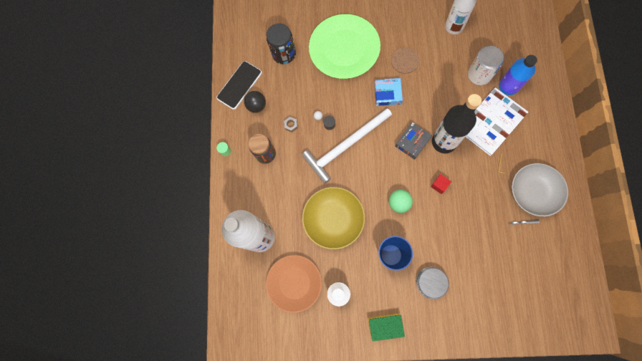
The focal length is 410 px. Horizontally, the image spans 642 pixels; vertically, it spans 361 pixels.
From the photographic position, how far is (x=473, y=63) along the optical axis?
120.7cm

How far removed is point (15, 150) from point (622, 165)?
256.0 centimetres

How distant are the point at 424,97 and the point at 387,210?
1.226ft

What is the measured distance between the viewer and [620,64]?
6.562 ft

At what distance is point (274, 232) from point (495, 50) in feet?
2.685

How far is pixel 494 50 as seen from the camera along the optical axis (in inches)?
46.01

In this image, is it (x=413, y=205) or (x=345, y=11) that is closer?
(x=413, y=205)

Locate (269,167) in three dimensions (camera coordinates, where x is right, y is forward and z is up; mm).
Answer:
(-158, 1249, 40)

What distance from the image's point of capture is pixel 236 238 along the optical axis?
939 millimetres

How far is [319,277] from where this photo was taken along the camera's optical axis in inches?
45.05

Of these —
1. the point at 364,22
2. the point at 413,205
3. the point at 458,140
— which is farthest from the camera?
the point at 364,22

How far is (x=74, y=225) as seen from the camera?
6.545 feet

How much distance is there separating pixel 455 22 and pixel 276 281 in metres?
0.938

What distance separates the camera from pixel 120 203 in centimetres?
200.5

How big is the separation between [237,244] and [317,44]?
2.335ft

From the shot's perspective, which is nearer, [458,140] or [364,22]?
[458,140]

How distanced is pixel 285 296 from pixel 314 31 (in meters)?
0.828

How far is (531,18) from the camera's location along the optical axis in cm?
130.3

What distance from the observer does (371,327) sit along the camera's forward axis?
109.1cm

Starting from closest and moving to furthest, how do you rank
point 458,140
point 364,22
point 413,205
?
point 458,140 → point 413,205 → point 364,22

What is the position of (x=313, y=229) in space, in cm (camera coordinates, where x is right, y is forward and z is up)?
(-2.2, 118.6, -14.1)

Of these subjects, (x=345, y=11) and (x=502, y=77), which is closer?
(x=502, y=77)

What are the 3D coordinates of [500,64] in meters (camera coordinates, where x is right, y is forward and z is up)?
(0.505, 1.158, 0.328)
